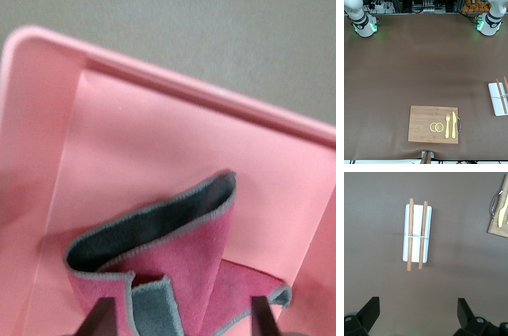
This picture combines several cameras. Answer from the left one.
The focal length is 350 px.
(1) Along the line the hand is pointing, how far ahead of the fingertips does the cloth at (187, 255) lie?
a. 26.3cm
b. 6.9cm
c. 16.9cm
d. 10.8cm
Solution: d
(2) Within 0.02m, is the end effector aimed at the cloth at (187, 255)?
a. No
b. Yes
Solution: b
